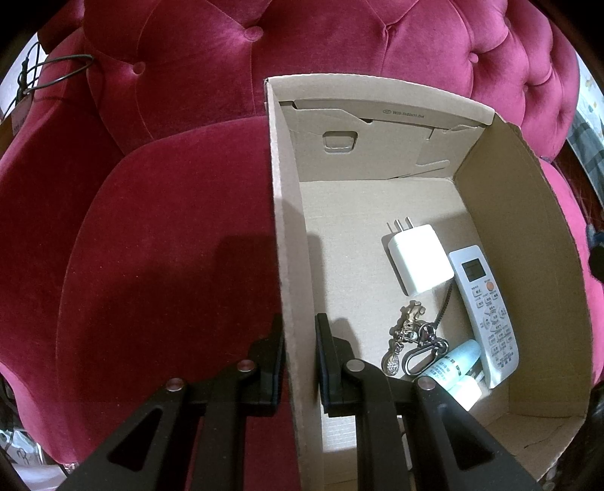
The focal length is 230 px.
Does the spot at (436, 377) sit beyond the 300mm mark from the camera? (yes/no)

no

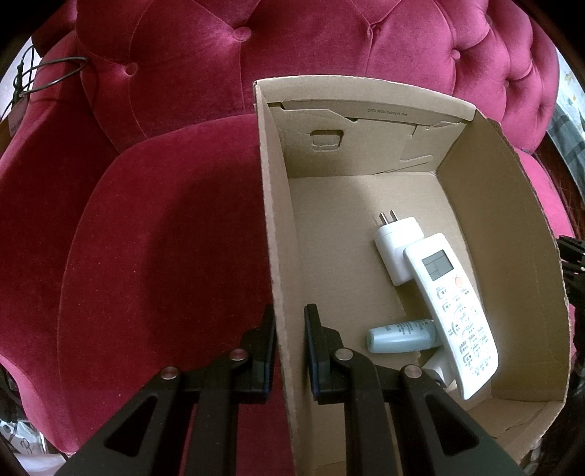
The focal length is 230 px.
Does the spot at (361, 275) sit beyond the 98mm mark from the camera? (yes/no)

yes

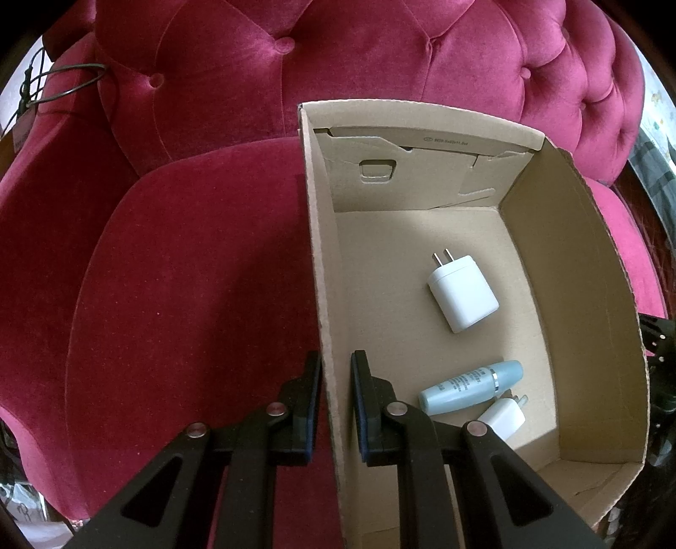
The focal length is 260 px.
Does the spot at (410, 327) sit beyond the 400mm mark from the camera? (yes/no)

no

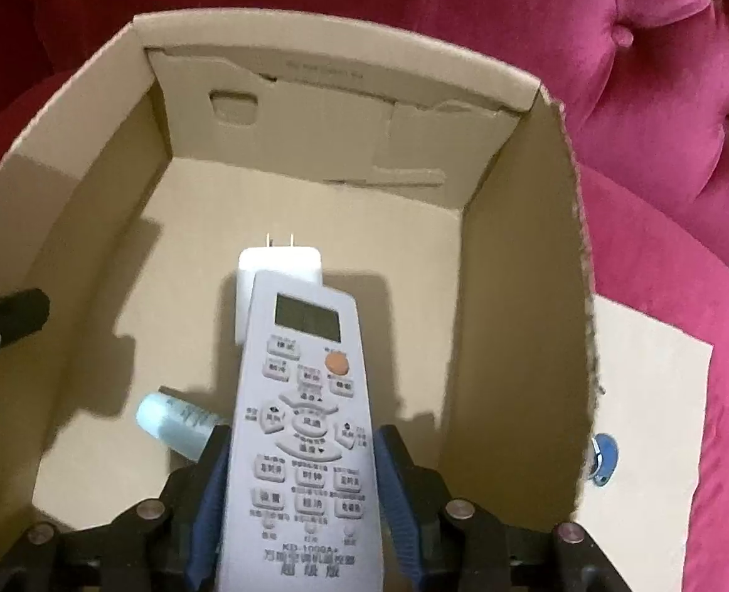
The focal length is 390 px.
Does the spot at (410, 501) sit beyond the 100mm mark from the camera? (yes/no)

no

